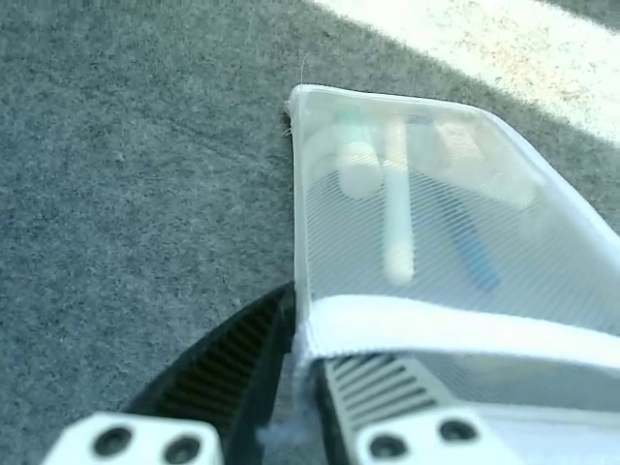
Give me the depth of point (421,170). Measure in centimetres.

The camera is 26.2 cm from point (421,170).

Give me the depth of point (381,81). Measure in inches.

Roughly 11.1 in.

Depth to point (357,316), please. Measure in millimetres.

It's roughly 113 mm from the lens.

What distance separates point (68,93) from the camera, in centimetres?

Depth: 28.0 cm.

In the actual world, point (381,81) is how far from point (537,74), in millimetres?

Just about 101 mm.

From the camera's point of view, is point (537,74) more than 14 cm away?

Yes.

